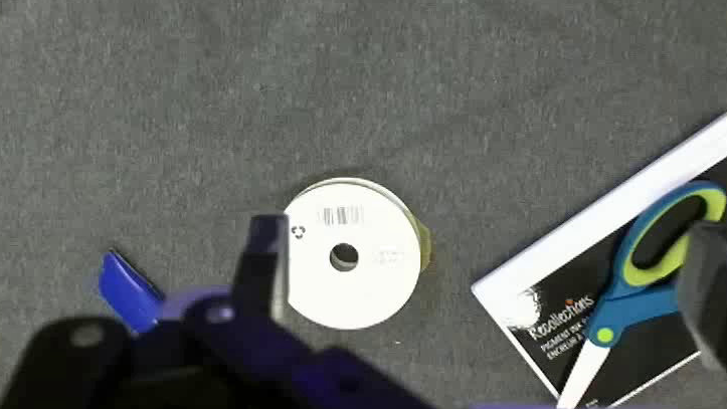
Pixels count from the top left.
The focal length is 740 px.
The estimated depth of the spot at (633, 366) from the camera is 0.487 metres.
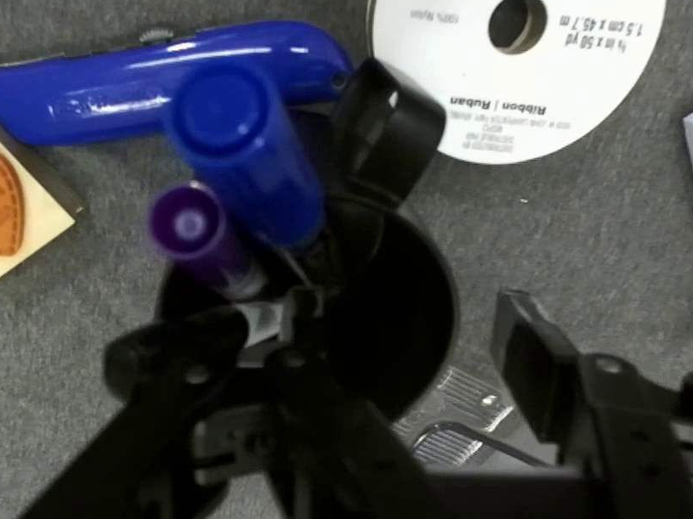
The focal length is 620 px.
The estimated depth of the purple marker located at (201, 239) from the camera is 0.135 metres.
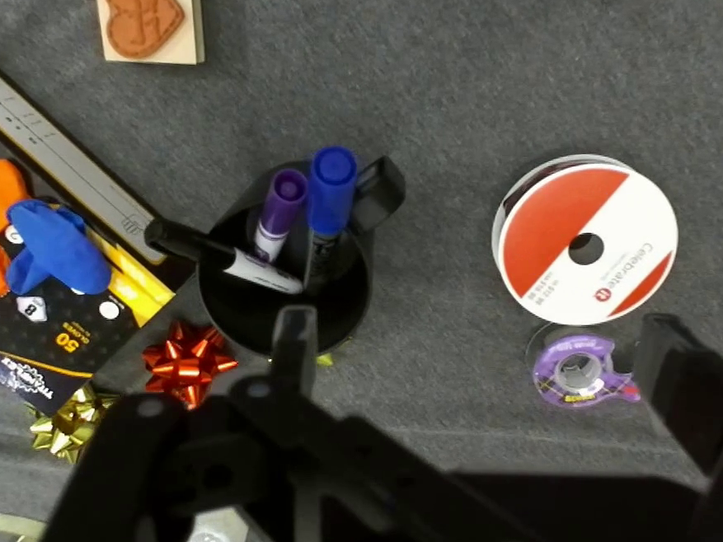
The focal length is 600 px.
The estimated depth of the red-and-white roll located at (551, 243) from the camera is 0.345 metres.
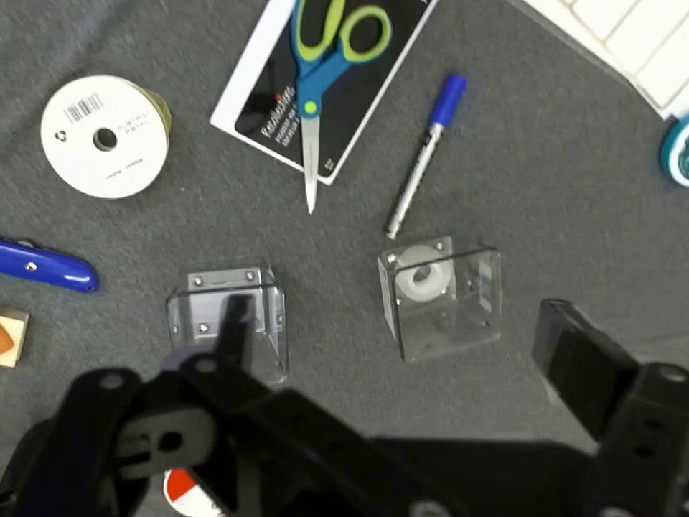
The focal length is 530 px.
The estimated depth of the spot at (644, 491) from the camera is 0.077 metres.
